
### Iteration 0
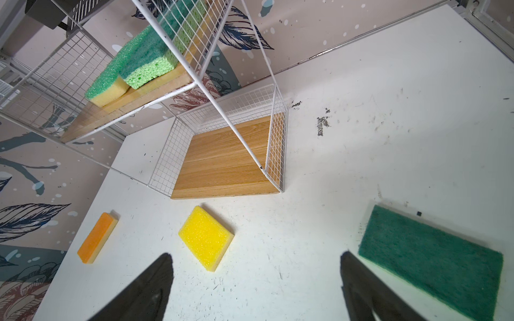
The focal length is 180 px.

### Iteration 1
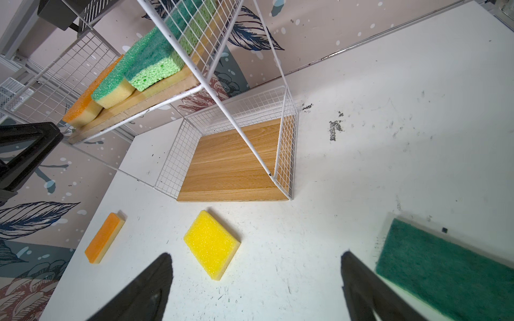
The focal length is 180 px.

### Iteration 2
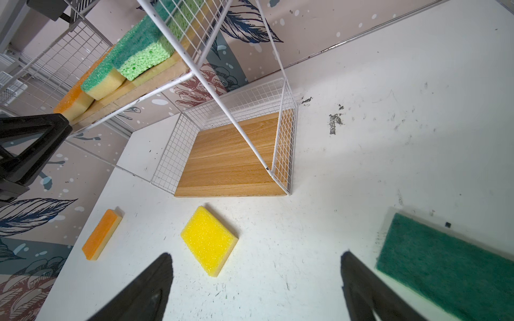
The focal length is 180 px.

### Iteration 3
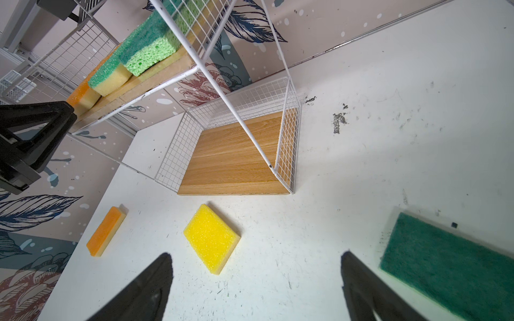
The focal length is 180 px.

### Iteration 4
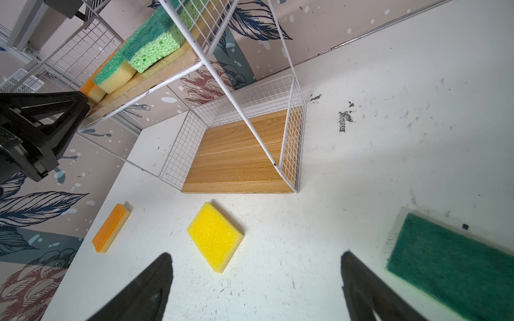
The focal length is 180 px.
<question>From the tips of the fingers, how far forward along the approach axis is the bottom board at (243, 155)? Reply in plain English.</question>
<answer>About 30.0 cm, forward only.</answer>
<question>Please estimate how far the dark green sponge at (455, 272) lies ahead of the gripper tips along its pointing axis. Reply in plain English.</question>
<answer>Roughly 4.5 cm ahead of the tips.</answer>
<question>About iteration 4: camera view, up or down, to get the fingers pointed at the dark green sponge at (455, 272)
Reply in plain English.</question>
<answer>Down, as the camera sees it.</answer>
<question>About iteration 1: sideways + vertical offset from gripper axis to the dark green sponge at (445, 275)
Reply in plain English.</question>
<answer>Correction is 19.9 cm right and 10.0 cm down.</answer>
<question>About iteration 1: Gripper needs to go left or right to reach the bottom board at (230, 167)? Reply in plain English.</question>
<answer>That's left.</answer>
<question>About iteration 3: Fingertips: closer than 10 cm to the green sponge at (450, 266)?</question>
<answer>No</answer>
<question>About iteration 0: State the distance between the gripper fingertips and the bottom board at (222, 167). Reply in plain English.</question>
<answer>Close to 34.3 cm.</answer>
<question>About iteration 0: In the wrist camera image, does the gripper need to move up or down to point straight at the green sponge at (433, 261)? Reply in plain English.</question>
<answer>Nudge it down.</answer>
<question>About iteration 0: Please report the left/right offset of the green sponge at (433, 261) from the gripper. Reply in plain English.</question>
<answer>About 20.0 cm right.</answer>
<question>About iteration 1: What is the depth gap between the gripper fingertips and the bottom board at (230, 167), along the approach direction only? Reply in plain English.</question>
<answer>Close to 30.4 cm.</answer>
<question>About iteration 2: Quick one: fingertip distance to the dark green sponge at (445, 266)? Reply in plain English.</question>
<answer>That's about 22.0 cm.</answer>
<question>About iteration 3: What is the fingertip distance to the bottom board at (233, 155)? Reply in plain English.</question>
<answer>Around 33.3 cm, I'd say.</answer>
